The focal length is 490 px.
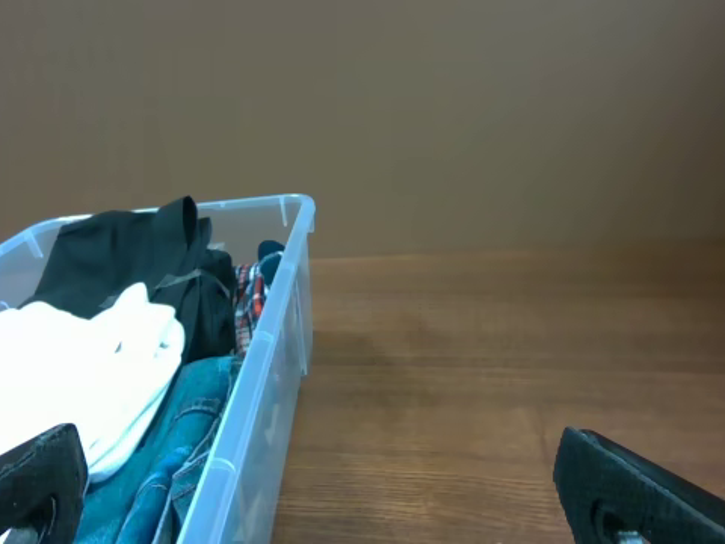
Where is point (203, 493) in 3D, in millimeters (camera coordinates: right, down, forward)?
(-53, 73, 158)

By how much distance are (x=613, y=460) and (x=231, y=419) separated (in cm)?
14.4

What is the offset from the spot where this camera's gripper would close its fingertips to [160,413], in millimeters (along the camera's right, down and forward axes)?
(-99, 39, 154)

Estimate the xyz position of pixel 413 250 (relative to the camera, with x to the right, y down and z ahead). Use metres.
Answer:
(0.063, -0.028, 0.630)

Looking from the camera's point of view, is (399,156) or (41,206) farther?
(41,206)

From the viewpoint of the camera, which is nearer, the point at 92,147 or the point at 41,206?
the point at 92,147

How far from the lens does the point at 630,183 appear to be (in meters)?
0.567

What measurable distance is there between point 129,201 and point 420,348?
17.19 inches

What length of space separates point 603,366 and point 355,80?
37.2 centimetres

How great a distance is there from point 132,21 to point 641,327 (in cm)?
60.0

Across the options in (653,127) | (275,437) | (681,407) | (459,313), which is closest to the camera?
(275,437)

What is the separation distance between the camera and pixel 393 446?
343 mm

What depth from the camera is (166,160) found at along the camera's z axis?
59.8 cm

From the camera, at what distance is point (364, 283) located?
22.36 inches

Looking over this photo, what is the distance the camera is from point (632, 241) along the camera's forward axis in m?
0.599

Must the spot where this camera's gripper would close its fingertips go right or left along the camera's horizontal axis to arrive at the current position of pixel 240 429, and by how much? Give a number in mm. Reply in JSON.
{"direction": "left", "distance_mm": 41}

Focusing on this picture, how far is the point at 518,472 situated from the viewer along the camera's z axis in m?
0.316

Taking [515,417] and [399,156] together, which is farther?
[399,156]

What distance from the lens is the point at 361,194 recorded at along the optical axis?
1.964 feet

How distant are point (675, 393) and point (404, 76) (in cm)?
38.6

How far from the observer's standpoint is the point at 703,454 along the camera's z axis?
31.9 cm

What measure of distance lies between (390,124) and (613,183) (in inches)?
10.28

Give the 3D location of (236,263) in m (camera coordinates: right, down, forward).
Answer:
(-0.114, -0.007, 0.435)

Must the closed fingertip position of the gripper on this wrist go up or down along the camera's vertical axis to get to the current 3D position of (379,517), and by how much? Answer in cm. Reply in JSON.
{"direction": "down", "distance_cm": 11.2}

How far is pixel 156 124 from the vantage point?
22.67 inches

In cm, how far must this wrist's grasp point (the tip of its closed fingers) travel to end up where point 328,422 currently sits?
28.7

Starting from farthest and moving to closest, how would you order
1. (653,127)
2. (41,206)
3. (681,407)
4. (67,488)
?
1. (41,206)
2. (653,127)
3. (681,407)
4. (67,488)
